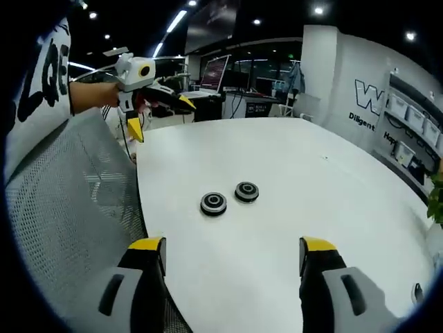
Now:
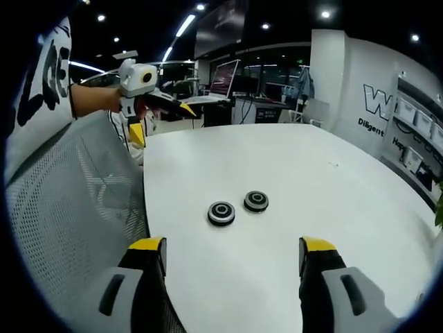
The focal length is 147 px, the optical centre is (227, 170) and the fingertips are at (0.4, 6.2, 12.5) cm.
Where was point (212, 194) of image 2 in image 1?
[204, 187]
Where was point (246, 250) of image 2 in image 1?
[239, 239]
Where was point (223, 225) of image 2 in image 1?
[215, 215]
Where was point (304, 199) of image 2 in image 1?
[295, 191]
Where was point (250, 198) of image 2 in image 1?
[240, 188]
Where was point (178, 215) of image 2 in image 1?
[172, 207]
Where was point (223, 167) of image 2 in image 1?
[214, 160]
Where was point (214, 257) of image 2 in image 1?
[208, 247]
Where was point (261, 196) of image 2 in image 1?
[252, 187]
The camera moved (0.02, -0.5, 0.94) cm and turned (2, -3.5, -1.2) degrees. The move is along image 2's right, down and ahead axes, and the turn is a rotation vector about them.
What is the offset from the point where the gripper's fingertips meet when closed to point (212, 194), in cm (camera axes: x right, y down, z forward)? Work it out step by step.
Match in image 1: (204, 187)
Lens distortion: small
Without the rotation = (204, 187) rotated by (-2, 3.5, 1.2) degrees = (213, 192)
Disparity in y = 192 - 194 = -2 px, too small to triangulate
Estimated depth ~ 27.8 cm
Right of the camera = (x - centre x) * depth / focal length = (212 - 227) * 27.8 / 147 = -2.8 cm
Down from the camera = (y - centre y) * depth / focal length = (194 - 170) * 27.8 / 147 = 4.5 cm
From the fingertips = (right, down, depth) - fingertips = (-2.8, 4.5, 27.8) - (0.4, 6.2, 12.5) = (-3.2, -1.7, 15.3) cm
If I closed now, would that point be between the fingertips? no
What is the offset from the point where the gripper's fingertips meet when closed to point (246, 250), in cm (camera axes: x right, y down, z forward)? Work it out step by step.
Match in image 1: (239, 239)
Lens distortion: too large to triangulate
Estimated depth ~ 18.2 cm
Right of the camera ~ 2.7 cm
Down from the camera ~ 11.2 cm
From the fingertips = (right, down, depth) - fingertips = (2.7, 11.2, 18.2) - (0.4, 6.2, 12.5) = (2.3, 5.0, 5.7) cm
If I closed now, would that point be between the fingertips? no
